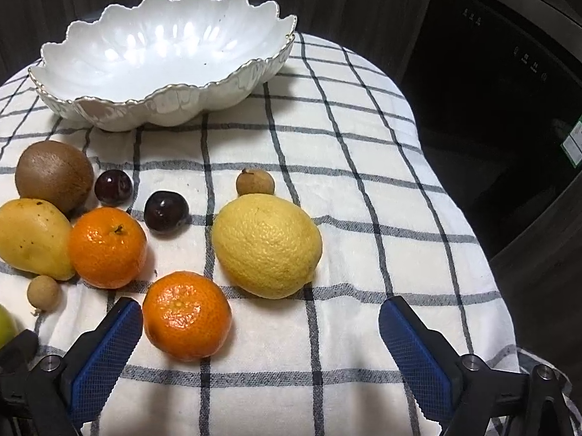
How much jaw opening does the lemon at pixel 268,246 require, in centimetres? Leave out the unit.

5.8

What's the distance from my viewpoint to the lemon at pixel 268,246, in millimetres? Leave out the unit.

142

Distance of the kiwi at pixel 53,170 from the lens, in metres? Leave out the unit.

0.169

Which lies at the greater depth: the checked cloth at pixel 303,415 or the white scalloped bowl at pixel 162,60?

white scalloped bowl

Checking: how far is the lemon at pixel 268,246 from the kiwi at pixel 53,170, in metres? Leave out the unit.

0.153

